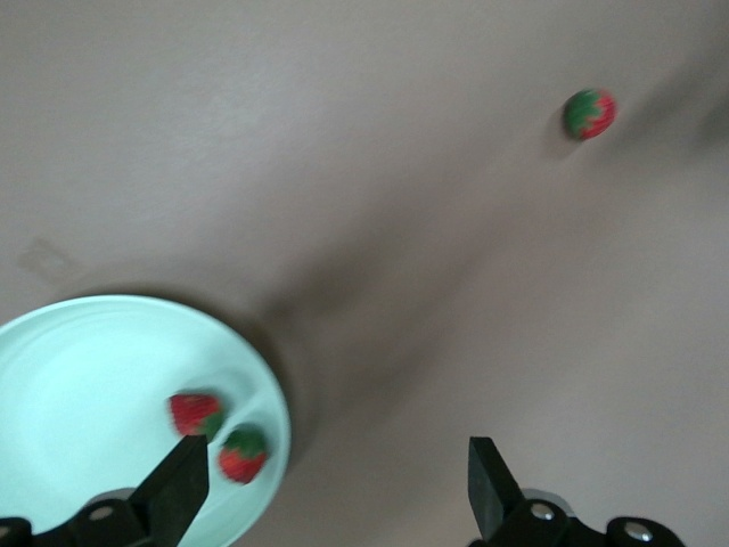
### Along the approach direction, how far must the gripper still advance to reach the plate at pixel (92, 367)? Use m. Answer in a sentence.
Measured along the approach axis, the fingertips are short of the plate at pixel (92, 367) by 0.112 m.

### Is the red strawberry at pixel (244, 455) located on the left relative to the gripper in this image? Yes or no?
Yes.

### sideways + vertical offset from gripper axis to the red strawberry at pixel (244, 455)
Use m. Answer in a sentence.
Aligning the claw with the red strawberry at pixel (244, 455) in the tool frame takes 0.070 m to the left and 0.062 m down.

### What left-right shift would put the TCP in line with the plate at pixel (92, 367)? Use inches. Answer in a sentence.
The arm's lateral step to align the jaws with the plate at pixel (92, 367) is 6.4 in to the left.

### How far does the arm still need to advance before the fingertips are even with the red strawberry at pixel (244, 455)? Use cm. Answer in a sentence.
The approach depth from the fingertips to the red strawberry at pixel (244, 455) is about 11.4 cm.

